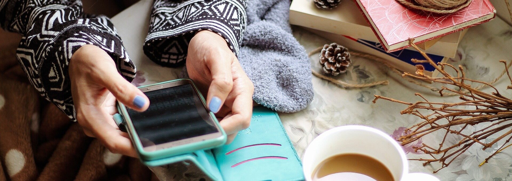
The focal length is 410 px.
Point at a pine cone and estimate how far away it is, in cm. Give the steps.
Position in the image: (335, 58)
Opposite edges: (329, 44), (340, 72)
Size in the image = √((340 − 329)² + (72 − 44)²) = 30 px
Actual size ≈ 3.5 cm
Depth = focal length × actual size ÷ size in the image = 410 × 3.5 ÷ 30 = 47.8 cm
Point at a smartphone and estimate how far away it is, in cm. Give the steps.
Position in the image: (172, 122)
Opposite edges: (126, 122), (217, 122)
Size in the image = 217 − 126 = 91 px
Actual size ≈ 8.2 cm
Depth = focal length × actual size ÷ size in the image = 410 × 8.2 ÷ 91 = 36.9 cm
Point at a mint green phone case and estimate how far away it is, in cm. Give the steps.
Position in the image: (171, 150)
Opposite edges: (114, 118), (226, 138)
Size in the image = √((226 − 114)² + (138 − 118)²) = 114 px
Actual size ≈ 9.3 cm
Depth = focal length × actual size ÷ size in the image = 410 × 9.3 ÷ 114 = 33.4 cm
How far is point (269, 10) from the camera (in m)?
0.532
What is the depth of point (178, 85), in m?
0.414
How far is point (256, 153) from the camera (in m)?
0.403
